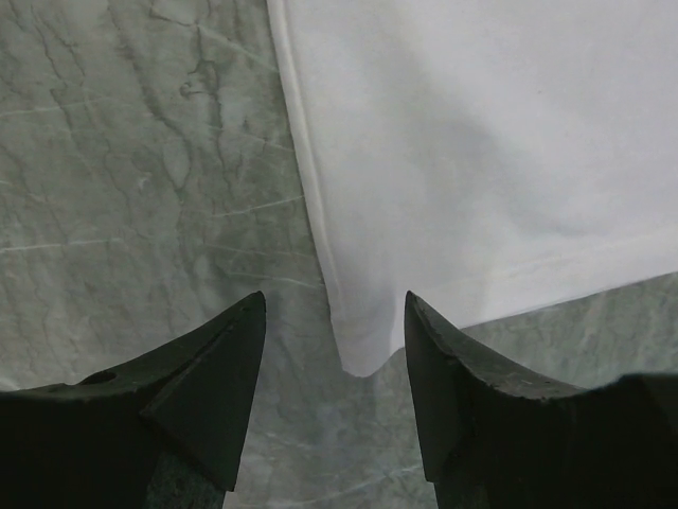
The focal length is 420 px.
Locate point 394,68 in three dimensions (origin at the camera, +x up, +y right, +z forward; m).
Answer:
(0.059, 0.015, 0.134)

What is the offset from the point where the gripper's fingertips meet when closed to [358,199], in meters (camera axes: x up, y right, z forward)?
(0.038, 0.009, 0.003)

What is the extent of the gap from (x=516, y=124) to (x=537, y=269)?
2.64 inches

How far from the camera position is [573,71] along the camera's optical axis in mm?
146

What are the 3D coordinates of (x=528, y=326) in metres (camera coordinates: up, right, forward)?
(-0.035, 0.086, 0.198)

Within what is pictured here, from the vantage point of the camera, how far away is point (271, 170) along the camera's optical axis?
0.141m

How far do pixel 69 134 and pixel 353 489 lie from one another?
0.709ft

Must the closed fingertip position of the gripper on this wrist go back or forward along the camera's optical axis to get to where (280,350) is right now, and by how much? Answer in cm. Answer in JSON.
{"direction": "forward", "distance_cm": 2.7}

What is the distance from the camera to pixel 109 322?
155 mm

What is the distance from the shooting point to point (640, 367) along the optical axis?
0.231 m

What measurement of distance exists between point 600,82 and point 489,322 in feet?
0.350

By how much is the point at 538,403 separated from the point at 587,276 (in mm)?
174

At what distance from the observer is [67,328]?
0.153 meters

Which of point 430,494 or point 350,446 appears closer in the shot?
point 430,494

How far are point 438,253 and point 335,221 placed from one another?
4.6cm

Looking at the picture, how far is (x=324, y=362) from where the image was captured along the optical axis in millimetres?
184

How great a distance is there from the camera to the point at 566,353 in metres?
0.213

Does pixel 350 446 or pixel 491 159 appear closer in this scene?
pixel 491 159

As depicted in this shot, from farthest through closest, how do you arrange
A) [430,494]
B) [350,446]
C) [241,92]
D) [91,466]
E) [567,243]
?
[350,446]
[567,243]
[241,92]
[430,494]
[91,466]

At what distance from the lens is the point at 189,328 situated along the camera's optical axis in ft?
0.534

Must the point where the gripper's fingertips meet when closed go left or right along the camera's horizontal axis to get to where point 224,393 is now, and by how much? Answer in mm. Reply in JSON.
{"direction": "left", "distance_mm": 25}

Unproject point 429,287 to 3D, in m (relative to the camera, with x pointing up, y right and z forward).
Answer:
(-0.015, 0.035, 0.177)

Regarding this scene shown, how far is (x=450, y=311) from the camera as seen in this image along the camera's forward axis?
0.185 metres

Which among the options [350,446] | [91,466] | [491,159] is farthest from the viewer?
[350,446]

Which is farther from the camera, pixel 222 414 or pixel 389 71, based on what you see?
pixel 389 71

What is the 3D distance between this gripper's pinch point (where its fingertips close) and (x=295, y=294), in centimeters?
2.2

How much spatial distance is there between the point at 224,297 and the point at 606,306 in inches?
7.10
